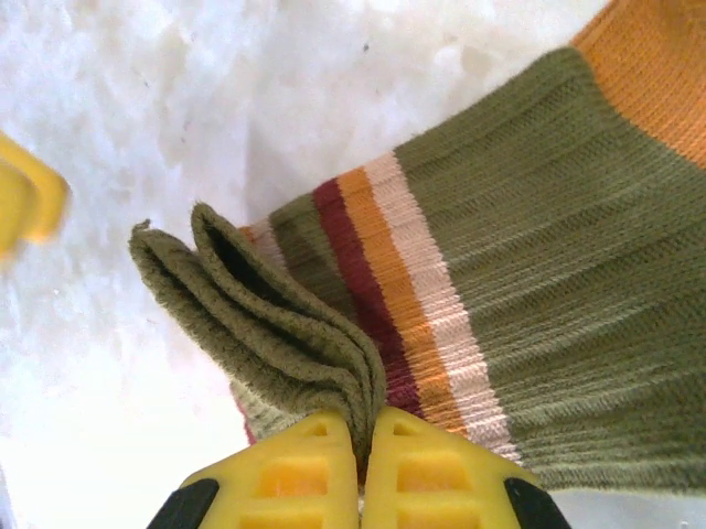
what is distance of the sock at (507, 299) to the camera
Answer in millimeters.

96 mm

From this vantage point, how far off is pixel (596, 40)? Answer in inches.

4.0 in

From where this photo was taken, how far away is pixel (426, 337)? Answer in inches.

4.1 in

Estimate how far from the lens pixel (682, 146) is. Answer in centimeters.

8.8 cm

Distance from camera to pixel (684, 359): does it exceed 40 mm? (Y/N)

Y

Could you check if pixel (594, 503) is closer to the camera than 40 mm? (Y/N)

N

